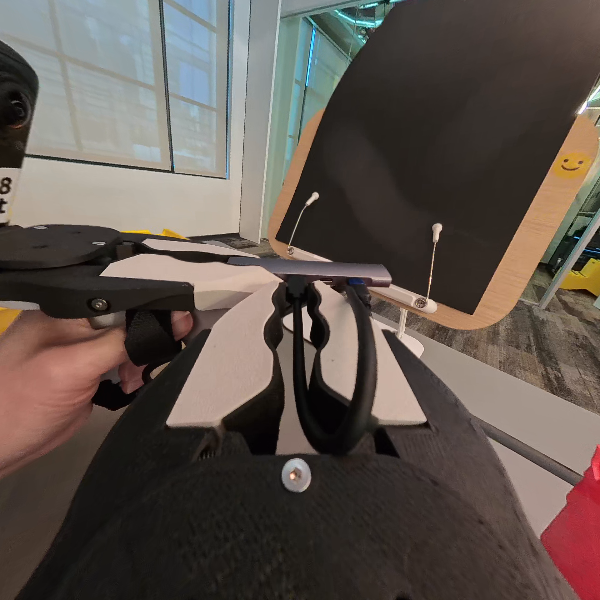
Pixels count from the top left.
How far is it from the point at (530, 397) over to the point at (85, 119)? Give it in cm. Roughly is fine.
321 cm
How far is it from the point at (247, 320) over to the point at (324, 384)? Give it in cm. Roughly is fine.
4 cm
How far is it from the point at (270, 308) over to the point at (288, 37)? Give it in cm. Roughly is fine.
399 cm
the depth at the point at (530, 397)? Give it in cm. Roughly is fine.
38 cm
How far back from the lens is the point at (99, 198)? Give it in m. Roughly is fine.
2.29 m
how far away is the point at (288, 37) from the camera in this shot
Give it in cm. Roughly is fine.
281 cm
